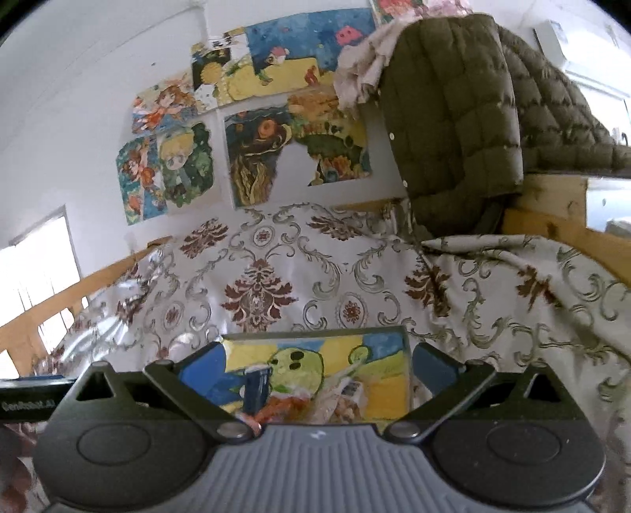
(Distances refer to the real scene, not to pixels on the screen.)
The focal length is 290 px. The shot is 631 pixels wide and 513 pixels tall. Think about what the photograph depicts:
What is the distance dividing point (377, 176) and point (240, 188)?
0.516m

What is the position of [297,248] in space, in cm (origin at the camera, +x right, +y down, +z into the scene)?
(-5.1, -5.9, 67.8)

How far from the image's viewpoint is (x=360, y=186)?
1.042 m

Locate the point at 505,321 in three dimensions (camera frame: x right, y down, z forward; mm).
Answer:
(271, 69, 360)

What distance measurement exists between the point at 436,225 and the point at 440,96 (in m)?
0.325

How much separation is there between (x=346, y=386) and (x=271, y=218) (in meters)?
0.540

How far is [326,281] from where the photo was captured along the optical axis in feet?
1.999

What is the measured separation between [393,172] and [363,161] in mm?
117

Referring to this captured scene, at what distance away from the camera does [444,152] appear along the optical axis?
597 millimetres

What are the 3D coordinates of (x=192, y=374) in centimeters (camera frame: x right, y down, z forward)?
(-4.5, 3.5, 9.3)

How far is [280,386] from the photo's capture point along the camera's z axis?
1.406ft

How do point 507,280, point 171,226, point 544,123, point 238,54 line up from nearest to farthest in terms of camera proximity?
1. point 507,280
2. point 544,123
3. point 238,54
4. point 171,226

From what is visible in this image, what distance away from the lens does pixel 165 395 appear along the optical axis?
65 millimetres

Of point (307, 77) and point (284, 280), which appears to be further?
point (307, 77)

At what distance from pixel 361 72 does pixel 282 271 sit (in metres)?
0.652

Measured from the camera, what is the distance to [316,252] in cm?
65.8

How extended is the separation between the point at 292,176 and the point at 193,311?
0.658 m

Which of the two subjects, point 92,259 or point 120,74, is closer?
point 120,74

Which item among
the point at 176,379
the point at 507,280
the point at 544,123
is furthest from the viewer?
the point at 544,123

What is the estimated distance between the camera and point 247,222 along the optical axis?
2.591 ft

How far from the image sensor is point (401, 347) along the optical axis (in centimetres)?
44.4

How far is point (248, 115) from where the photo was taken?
3.192 feet

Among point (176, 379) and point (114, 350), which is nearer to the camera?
point (176, 379)
